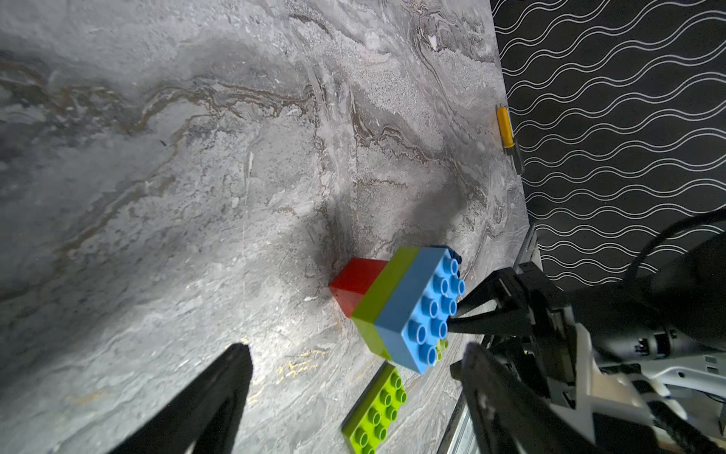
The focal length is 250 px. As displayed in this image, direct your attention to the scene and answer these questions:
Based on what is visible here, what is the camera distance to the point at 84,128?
0.107 metres

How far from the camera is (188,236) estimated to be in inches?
5.15

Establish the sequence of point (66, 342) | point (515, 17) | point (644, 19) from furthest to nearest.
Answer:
point (515, 17) > point (644, 19) > point (66, 342)

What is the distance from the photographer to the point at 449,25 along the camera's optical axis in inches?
14.59

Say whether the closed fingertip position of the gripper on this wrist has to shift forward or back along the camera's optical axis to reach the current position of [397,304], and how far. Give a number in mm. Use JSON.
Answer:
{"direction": "forward", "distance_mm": 49}

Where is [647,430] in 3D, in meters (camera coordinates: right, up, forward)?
(0.177, -0.124, 0.156)

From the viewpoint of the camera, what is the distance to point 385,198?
24.5cm

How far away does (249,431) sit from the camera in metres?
0.147

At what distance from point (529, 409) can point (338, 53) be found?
0.235 metres

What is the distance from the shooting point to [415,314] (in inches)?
5.38

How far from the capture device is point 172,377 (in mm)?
123

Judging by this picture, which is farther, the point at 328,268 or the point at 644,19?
the point at 644,19

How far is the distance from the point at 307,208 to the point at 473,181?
1.020 ft

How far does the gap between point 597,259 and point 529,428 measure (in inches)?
29.77

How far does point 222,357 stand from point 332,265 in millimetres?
114

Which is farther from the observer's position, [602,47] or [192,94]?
[602,47]

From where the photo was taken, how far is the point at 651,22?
0.426m

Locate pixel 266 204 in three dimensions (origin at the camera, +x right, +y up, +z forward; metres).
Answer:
(-0.058, 0.006, 0.161)

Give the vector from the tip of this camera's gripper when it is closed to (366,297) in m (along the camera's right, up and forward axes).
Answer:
(0.006, 0.002, 0.063)

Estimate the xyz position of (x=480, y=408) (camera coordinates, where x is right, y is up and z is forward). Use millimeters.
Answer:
(41, -61, 86)

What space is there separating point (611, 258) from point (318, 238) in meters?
0.732

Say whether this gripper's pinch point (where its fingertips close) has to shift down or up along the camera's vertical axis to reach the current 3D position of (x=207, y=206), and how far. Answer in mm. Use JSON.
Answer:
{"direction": "up", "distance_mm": 54}

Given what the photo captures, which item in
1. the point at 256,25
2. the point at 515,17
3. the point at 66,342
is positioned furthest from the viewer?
the point at 515,17

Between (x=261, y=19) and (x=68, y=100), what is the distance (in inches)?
4.41

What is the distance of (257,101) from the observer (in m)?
0.161

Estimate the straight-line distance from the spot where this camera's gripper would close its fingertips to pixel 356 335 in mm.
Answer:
121

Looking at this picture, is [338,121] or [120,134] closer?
[120,134]
